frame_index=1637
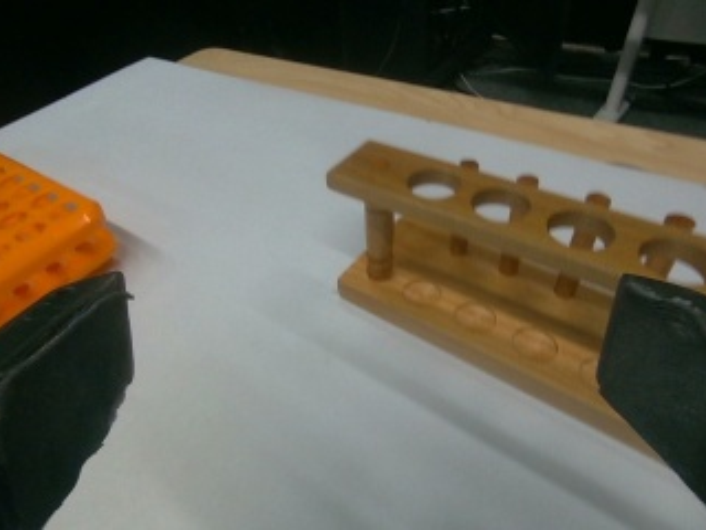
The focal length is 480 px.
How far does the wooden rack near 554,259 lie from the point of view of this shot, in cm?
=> 17.7
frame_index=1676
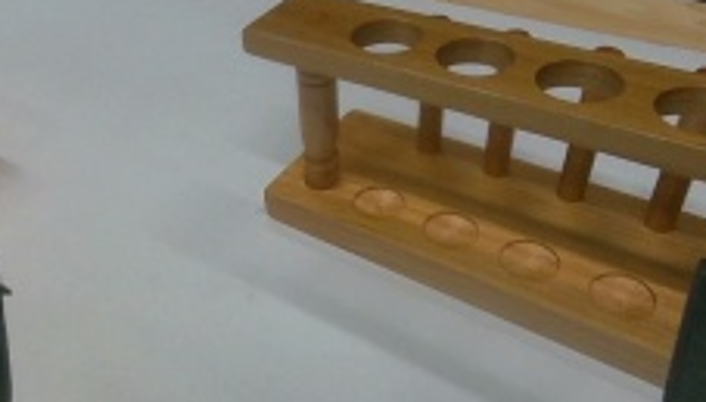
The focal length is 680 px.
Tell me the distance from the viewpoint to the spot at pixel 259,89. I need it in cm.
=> 36.0
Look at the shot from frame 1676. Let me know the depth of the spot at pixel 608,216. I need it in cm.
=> 25.7
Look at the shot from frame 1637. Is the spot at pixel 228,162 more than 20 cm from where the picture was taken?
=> Yes
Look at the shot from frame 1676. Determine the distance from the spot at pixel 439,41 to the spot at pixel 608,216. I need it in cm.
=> 9.5
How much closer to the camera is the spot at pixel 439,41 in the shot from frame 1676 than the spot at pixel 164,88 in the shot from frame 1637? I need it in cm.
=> 30.6
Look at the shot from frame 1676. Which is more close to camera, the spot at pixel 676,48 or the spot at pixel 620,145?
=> spot at pixel 620,145
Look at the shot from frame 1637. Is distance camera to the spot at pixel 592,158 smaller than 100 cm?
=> Yes
